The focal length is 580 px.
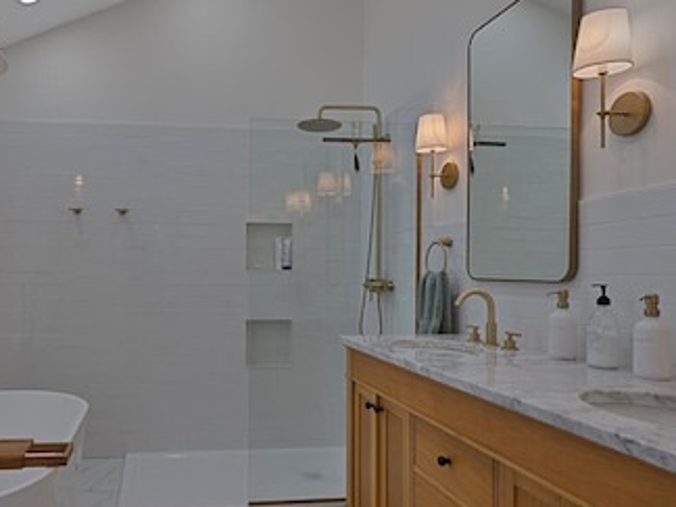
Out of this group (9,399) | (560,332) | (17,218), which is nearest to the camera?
(560,332)

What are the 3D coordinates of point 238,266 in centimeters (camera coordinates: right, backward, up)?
(-68, -379, -8)

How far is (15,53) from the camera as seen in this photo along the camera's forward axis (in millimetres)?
3373

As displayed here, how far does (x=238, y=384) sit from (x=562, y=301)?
227 cm

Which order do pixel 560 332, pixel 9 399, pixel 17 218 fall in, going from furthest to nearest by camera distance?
1. pixel 17 218
2. pixel 9 399
3. pixel 560 332

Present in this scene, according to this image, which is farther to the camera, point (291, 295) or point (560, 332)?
point (291, 295)

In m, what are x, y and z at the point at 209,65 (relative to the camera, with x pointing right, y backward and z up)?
(-0.87, -3.79, 1.25)

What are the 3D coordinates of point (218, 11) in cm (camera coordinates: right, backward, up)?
(-82, -380, 160)

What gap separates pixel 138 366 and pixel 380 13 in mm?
2718

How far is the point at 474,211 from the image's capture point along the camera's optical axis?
275cm

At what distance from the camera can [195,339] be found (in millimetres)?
3696

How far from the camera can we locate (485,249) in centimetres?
267

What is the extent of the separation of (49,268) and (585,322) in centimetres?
295

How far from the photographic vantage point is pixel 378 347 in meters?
2.33

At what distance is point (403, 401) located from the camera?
2.06 metres

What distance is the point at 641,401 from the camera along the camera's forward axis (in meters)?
1.59

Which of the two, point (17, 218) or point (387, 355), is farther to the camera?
point (17, 218)

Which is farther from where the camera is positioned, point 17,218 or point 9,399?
point 17,218

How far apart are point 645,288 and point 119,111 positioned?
303 centimetres

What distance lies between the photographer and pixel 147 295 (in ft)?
11.8

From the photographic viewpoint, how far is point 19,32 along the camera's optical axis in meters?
3.26

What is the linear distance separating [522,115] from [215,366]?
2.34m

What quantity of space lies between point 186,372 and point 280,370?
2.15ft
